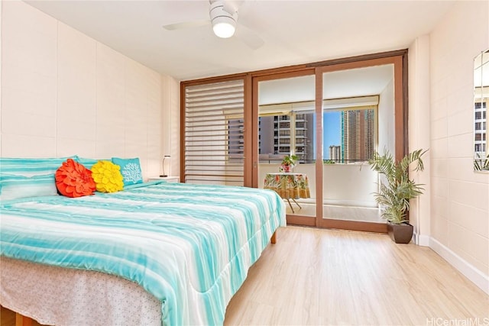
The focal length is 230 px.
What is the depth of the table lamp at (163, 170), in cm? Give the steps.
Edges: (166, 155), (163, 177)
Physical size ≈ 39.0 cm
Size in the image = √((166 − 163)² + (177 − 155)²) = 22 px
Distance = focal length × physical size / size in the image = 230 × 39.0 / 22 = 407.7 cm
